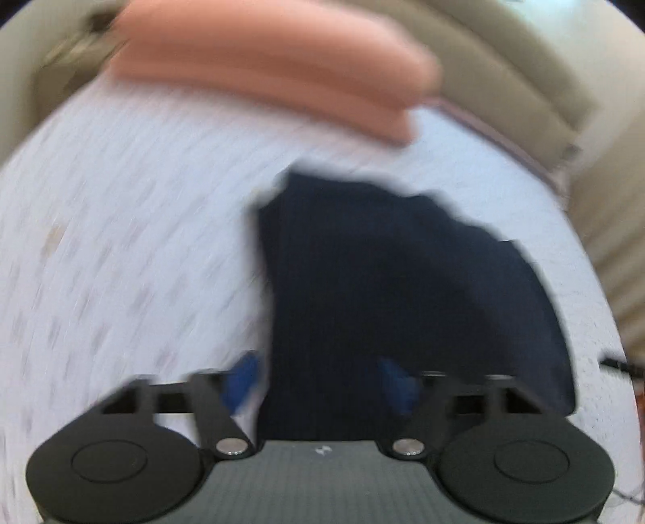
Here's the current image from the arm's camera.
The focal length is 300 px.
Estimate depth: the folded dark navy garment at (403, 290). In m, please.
~0.297m.

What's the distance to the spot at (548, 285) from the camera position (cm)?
~56.8cm.

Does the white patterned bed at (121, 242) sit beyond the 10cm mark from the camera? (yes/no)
Yes.

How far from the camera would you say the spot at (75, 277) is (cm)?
~20.9cm.

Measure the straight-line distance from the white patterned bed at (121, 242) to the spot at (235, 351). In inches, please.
~6.2in.

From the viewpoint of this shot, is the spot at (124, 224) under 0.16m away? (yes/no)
No.

